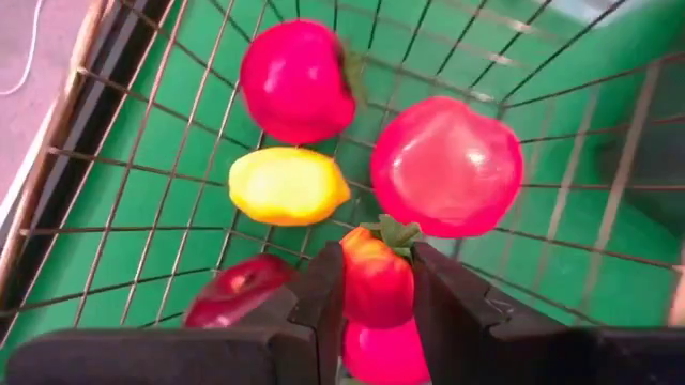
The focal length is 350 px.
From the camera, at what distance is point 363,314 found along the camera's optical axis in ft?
0.326

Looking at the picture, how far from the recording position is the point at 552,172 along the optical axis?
0.788ft

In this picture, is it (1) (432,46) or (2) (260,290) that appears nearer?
(2) (260,290)

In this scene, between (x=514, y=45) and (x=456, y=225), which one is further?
(x=514, y=45)

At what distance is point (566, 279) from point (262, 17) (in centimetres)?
27.9

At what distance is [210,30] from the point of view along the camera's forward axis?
238mm

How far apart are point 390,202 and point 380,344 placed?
0.072 m

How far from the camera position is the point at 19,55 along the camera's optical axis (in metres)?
1.067

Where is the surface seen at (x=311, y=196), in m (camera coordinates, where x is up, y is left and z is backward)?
(0.000, 0.019, -0.193)

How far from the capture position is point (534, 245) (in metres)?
0.239

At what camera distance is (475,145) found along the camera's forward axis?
17.9 cm

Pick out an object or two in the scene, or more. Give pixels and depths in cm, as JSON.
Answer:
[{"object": "small red fruit", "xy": [377, 280], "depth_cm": 9.6}, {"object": "dark-red apple", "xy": [231, 294], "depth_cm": 17.7}, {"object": "round red fruit", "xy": [297, 79], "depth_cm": 16.9}, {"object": "lemon", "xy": [286, 184], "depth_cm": 19.2}]

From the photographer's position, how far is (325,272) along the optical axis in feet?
0.271

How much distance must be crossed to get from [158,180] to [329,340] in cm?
20.9

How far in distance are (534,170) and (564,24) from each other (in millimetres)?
106

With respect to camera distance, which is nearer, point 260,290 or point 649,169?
point 260,290

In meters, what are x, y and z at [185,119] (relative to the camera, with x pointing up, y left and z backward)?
(0.038, 0.078, -0.169)

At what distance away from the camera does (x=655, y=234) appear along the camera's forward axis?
240 millimetres
